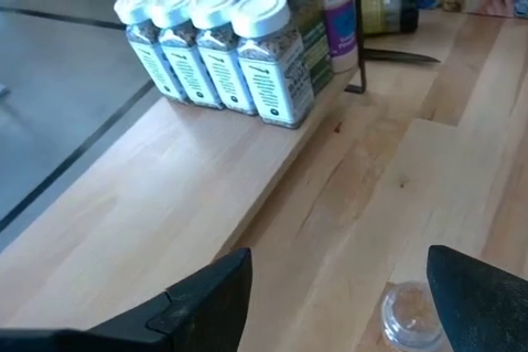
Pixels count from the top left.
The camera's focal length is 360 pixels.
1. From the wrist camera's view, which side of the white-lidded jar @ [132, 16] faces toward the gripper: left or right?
Right.
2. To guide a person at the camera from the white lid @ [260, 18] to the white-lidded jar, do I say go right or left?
Left.
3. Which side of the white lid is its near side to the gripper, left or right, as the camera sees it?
Right.
